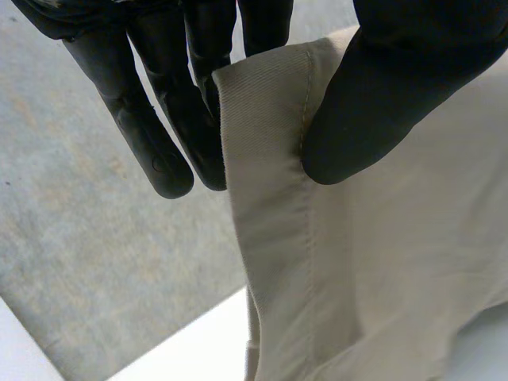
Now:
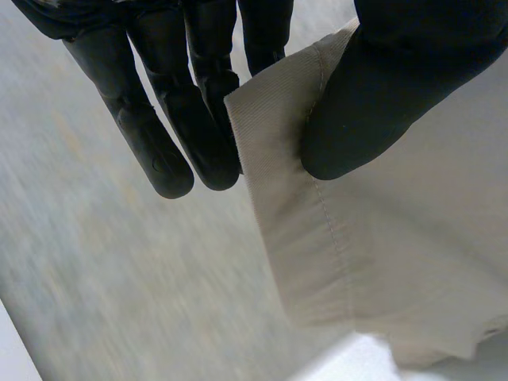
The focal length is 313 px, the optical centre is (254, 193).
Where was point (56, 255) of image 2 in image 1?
[15, 212]
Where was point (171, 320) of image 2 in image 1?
[121, 265]
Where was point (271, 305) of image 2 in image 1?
[202, 255]
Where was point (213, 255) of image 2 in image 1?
[157, 216]
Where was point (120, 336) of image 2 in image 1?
[78, 278]
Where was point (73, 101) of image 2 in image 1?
[22, 66]
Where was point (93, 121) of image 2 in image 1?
[45, 89]
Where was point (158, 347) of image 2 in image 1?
[111, 285]
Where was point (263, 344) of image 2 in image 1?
[195, 282]
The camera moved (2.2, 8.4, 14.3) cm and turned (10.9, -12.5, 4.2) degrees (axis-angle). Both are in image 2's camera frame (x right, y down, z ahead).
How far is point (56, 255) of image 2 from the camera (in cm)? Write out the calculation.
Same point in image 1: (15, 212)
Lens distortion: small
Corrected for the turn = (15, 212) rotated by (-10.9, 12.5, -4.2) degrees = (107, 281)
Parallax in x = 107 - 56 = 51 px
Pixels from centre = 107 - 254 = -147 px
Depth = (focal length * move right - pixels from centre * move ahead) / parallax = (313 * 2.2 - (-147) * 14.3) / 51 = (688.6 - (-2102.1)) / 51 = 2790.7 / 51 = 54.7 cm
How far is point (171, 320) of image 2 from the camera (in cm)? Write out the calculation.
Same point in image 1: (121, 265)
Lens distortion: small
Corrected for the turn = (121, 265) rotated by (-10.9, 12.5, -4.2) degrees = (198, 332)
Parallax in x = 198 - 171 = 27 px
Pixels from centre = 198 - 254 = -56 px
Depth = (focal length * move right - pixels from centre * move ahead) / parallax = (313 * 2.2 - (-56) * 14.3) / 27 = (688.6 - (-800.8)) / 27 = 1489.4 / 27 = 55.2 cm
